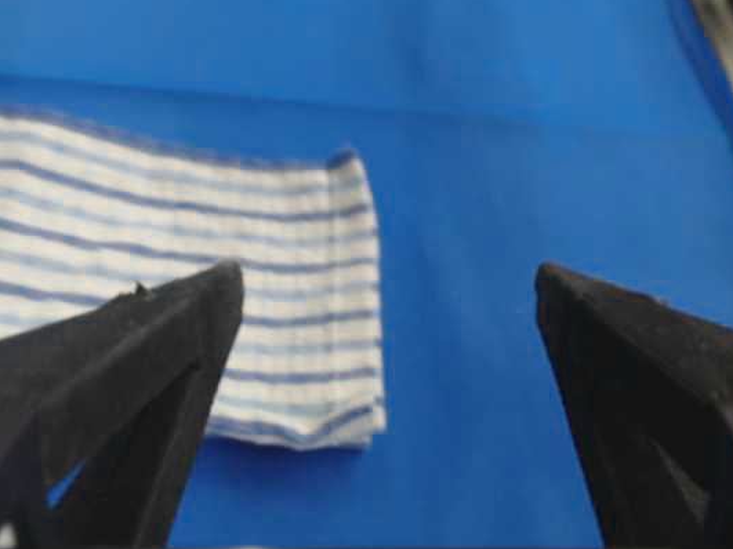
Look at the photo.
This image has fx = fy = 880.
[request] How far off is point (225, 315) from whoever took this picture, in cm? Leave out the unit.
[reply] 15.5
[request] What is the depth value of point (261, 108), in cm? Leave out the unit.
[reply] 43.5
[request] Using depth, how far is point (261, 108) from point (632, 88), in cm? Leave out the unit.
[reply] 21.7
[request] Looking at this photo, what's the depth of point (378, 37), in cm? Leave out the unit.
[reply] 48.4
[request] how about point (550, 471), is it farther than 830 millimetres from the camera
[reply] no
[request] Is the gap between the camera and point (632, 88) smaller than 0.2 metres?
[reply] no
